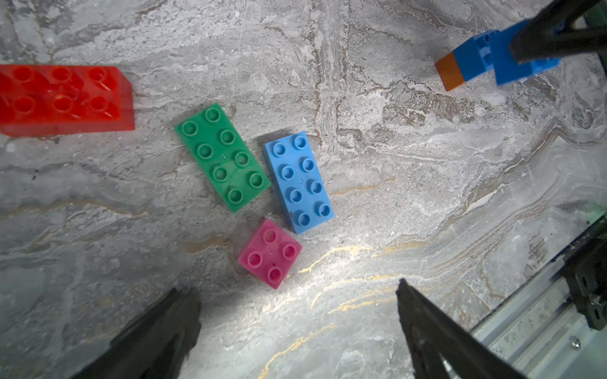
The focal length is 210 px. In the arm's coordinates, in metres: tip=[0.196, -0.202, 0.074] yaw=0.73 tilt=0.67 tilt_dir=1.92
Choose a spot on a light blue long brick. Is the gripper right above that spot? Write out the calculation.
Light blue long brick: at (299, 181)
Going straight down, the gripper lands at: (280, 273)
Gap right in the image ≈ 0.013 m
Gap up in the image ≈ 0.057 m
Image right, in the arm's axes = (cos(yaw), sin(yaw)) = (cos(0.73), sin(0.73)) = (0.745, 0.667)
Image up, in the arm's axes = (-sin(yaw), cos(yaw)) = (-0.667, 0.745)
Move = gap right × image right + gap up × image up = 0.013 × (0.745, 0.667) + 0.057 × (-0.667, 0.745) = (-0.028, 0.051) m
Goal = tip + move = (0.196, -0.202) + (-0.028, 0.051) = (0.168, -0.151) m
Distance to move = √((-0.028)² + 0.051²) = 0.058 m
Lined up (within 0.02 m)? 0.058 ≥ 0.02, so no
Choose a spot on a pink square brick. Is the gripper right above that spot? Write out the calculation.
Pink square brick: at (269, 254)
Going straight down, the gripper lands at: (280, 273)
Gap right in the image ≈ -0.006 m
Gap up in the image ≈ 0.011 m
Image right, in the arm's axes = (cos(yaw), sin(yaw)) = (cos(0.73), sin(0.73)) = (0.745, 0.667)
Image up, in the arm's axes = (-sin(yaw), cos(yaw)) = (-0.667, 0.745)
Move = gap right × image right + gap up × image up = -0.006 × (0.745, 0.667) + 0.011 × (-0.667, 0.745) = (-0.012, 0.004) m
Goal = tip + move = (0.196, -0.202) + (-0.012, 0.004) = (0.184, -0.198) m
Distance to move = √((-0.012)² + 0.004²) = 0.013 m
Lined up (within 0.02 m)? 0.013 < 0.02, so yes
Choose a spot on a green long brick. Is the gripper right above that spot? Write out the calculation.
Green long brick: at (223, 158)
Going straight down, the gripper lands at: (280, 273)
Gap right in the image ≈ -0.038 m
Gap up in the image ≈ 0.069 m
Image right, in the arm's axes = (cos(yaw), sin(yaw)) = (cos(0.73), sin(0.73)) = (0.745, 0.667)
Image up, in the arm's axes = (-sin(yaw), cos(yaw)) = (-0.667, 0.745)
Move = gap right × image right + gap up × image up = -0.038 × (0.745, 0.667) + 0.069 × (-0.667, 0.745) = (-0.074, 0.026) m
Goal = tip + move = (0.196, -0.202) + (-0.074, 0.026) = (0.122, -0.176) m
Distance to move = √((-0.074)² + 0.026²) = 0.078 m
Lined up (within 0.02 m)? 0.078 ≥ 0.02, so no
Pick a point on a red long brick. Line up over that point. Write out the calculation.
Red long brick: at (62, 98)
Going straight down, the gripper lands at: (280, 273)
Gap right in the image ≈ -0.123 m
Gap up in the image ≈ 0.094 m
Image right, in the arm's axes = (cos(yaw), sin(yaw)) = (cos(0.73), sin(0.73)) = (0.745, 0.667)
Image up, in the arm's axes = (-sin(yaw), cos(yaw)) = (-0.667, 0.745)
Move = gap right × image right + gap up × image up = -0.123 × (0.745, 0.667) + 0.094 × (-0.667, 0.745) = (-0.154, -0.012) m
Goal = tip + move = (0.196, -0.202) + (-0.154, -0.012) = (0.042, -0.214) m
Distance to move = √((-0.154)² + (-0.012)²) = 0.154 m
Lined up before moving (within 0.02 m)? 0.154 ≥ 0.02, so no
